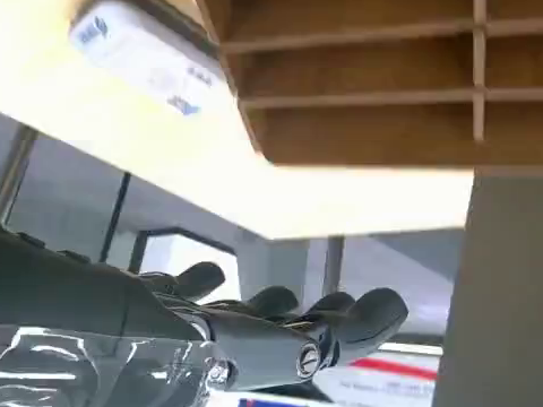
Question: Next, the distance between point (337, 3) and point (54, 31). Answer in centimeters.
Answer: 29.2 cm.

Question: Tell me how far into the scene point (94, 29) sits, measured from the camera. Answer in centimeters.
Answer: 33.5 cm.

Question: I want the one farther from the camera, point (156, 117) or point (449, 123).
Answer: Point (156, 117).

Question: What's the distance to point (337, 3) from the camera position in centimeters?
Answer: 18.6 cm.

